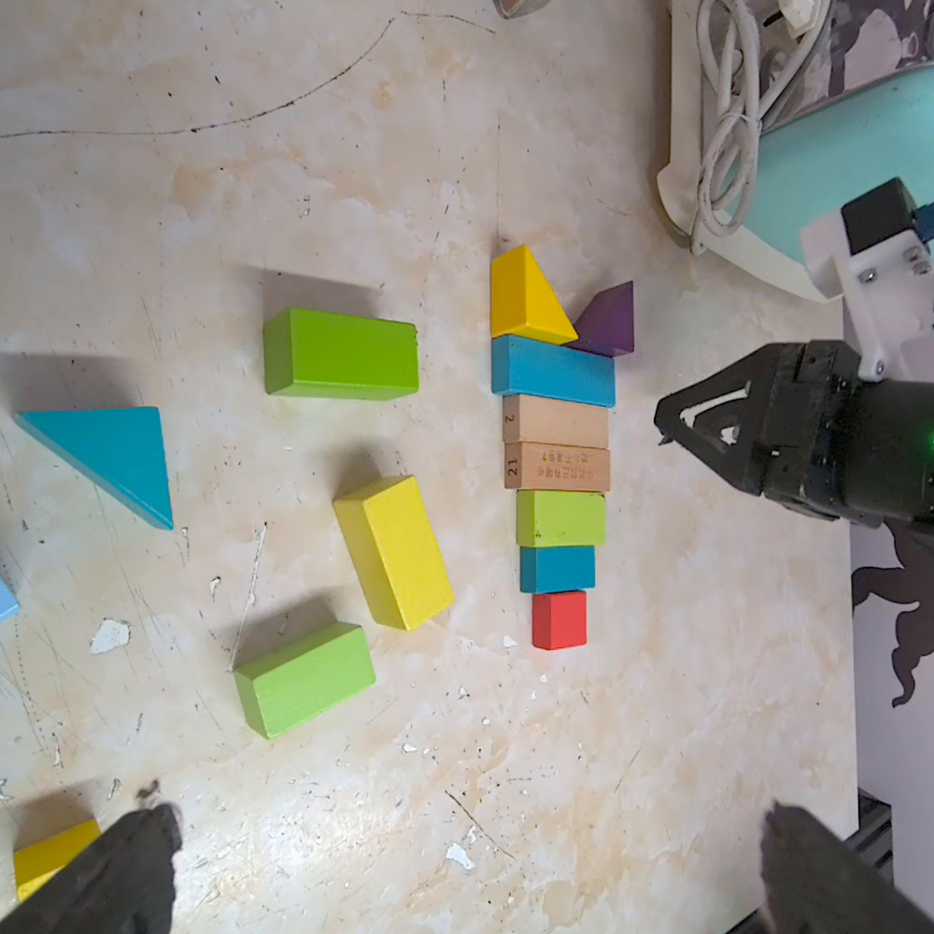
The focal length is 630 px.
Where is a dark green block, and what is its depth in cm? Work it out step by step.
Pixel: (329, 354)
Edge pixels: (339, 398), (343, 315)
Apparent size = √((343 − 339)² + (398 − 315)²) = 83 px
Actual size ≈ 3.3 cm
Depth = focal length × actual size / apparent size = 630 × 3.3 / 83 = 25.0 cm
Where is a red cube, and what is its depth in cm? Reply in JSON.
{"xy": [558, 611], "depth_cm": 35.6}
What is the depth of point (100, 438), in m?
0.21
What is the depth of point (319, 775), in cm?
28.0
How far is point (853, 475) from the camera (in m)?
0.28
